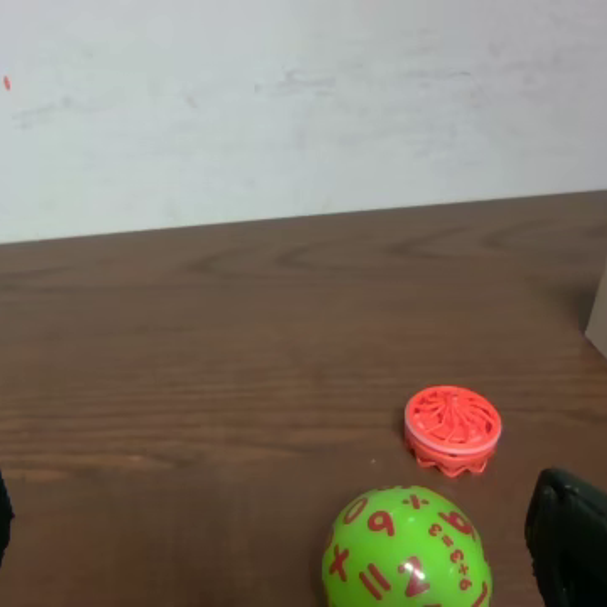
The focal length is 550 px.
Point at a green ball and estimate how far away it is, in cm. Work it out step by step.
Pixel: (402, 557)
Edge pixels: (326, 546), (481, 546)
Span in the image = 481 - 326 = 155 px
Physical span ≈ 5.9 cm
Depth = focal length * physical span / span in the image = 550 * 5.9 / 155 = 20.9 cm
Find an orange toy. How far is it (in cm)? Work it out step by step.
Pixel: (451, 418)
Edge pixels: (404, 411), (492, 446)
Span in the image = sqrt((492 - 404)^2 + (446 - 411)^2) = 95 px
Physical span ≈ 4.9 cm
Depth = focal length * physical span / span in the image = 550 * 4.9 / 95 = 28.4 cm
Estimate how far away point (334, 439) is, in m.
0.330
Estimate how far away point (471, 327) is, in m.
0.415
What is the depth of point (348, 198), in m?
0.598
